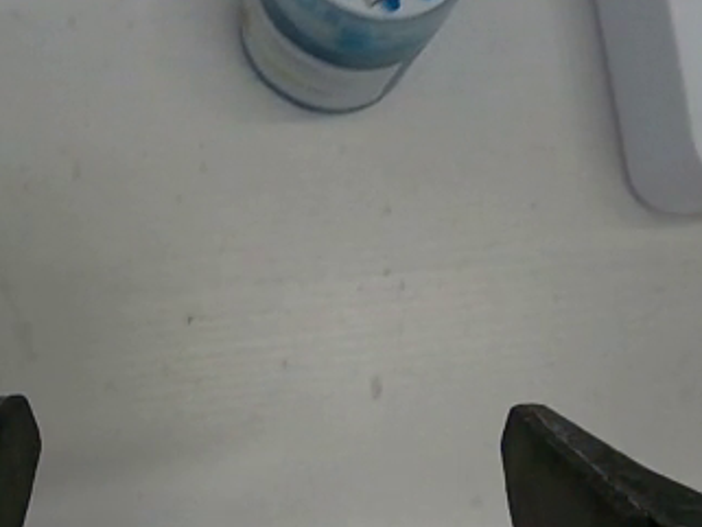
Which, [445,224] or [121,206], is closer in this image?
[121,206]

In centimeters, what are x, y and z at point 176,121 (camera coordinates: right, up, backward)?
(-6.1, 4.9, -30.2)

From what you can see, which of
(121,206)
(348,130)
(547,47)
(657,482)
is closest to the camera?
(657,482)

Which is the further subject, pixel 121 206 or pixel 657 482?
pixel 121 206

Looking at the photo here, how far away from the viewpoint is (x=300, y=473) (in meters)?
0.289

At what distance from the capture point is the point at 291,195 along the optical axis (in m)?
0.306

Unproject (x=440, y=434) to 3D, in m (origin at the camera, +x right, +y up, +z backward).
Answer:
(0.031, -0.061, -0.303)

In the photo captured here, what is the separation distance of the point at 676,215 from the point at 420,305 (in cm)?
11.0

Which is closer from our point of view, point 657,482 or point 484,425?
point 657,482

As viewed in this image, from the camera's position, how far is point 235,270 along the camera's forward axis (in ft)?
0.974

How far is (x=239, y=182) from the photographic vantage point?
30.3 cm

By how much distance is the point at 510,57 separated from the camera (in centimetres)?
33.6

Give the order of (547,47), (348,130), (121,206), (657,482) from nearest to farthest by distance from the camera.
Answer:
(657,482) → (121,206) → (348,130) → (547,47)

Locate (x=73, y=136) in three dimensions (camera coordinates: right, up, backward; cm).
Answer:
(-9.5, 4.3, -29.2)

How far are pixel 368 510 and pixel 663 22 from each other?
0.646 feet

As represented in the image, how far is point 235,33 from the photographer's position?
0.313m

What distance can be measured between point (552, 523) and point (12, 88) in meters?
0.242

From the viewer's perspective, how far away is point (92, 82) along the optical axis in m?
0.297

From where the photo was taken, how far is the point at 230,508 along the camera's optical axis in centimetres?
28.2

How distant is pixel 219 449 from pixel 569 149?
0.566ft

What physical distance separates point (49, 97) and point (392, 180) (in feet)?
0.406

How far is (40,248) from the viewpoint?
0.928 feet

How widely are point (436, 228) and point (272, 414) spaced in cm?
9.0
